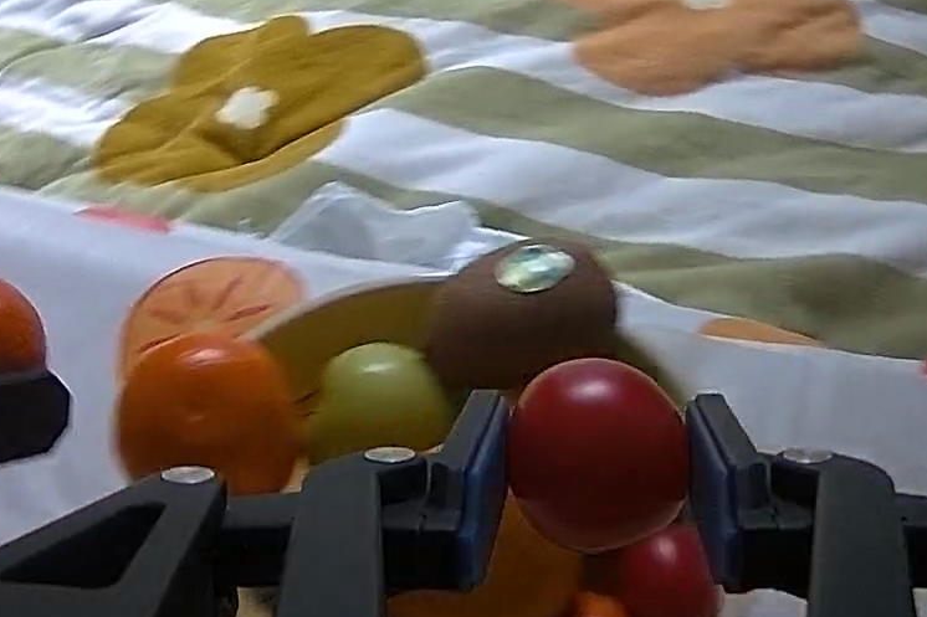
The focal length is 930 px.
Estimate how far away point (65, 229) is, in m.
0.41
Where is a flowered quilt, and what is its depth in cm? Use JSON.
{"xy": [850, 73], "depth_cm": 75.7}
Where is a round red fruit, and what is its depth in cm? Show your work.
Position in the image: (594, 438)
Opposite edges: (597, 359), (597, 553)
Apparent size = 553 - 359 = 194 px
Physical size: about 2.9 cm
Depth = focal length * physical size / apparent size = 930 * 2.9 / 194 = 13.9 cm
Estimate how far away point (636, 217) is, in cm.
65.4
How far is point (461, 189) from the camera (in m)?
0.67
